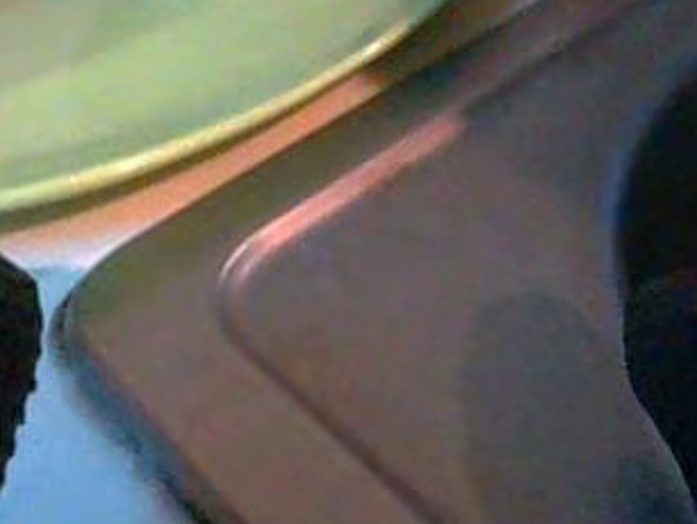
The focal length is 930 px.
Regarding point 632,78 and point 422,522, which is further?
point 632,78

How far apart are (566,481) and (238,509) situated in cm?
4.0

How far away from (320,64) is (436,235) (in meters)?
0.046

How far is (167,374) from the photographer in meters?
0.133

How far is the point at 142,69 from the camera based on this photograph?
0.201 m

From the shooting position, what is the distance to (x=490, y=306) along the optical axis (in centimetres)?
13.4

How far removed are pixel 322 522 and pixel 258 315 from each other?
0.126 ft

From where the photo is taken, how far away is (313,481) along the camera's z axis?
11.6 centimetres

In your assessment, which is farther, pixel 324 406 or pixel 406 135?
pixel 406 135

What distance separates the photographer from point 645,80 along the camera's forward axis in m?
0.173

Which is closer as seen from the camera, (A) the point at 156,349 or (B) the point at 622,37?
(A) the point at 156,349

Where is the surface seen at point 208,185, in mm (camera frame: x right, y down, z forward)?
(-27, -15, 170)

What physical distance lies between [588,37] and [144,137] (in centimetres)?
9.0

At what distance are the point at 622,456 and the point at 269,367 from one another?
0.049 metres

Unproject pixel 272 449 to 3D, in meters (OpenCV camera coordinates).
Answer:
(-0.010, 0.025, 0.121)

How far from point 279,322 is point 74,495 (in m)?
0.039

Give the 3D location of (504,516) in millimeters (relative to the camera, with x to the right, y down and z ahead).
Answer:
(18, 29, 108)

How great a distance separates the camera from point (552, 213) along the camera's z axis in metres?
0.149

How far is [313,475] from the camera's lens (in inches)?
4.61

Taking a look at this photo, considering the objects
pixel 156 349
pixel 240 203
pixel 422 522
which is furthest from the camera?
pixel 240 203

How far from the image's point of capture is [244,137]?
0.576 ft

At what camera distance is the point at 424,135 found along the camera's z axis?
6.57 inches

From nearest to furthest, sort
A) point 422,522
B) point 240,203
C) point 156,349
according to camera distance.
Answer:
point 422,522, point 156,349, point 240,203
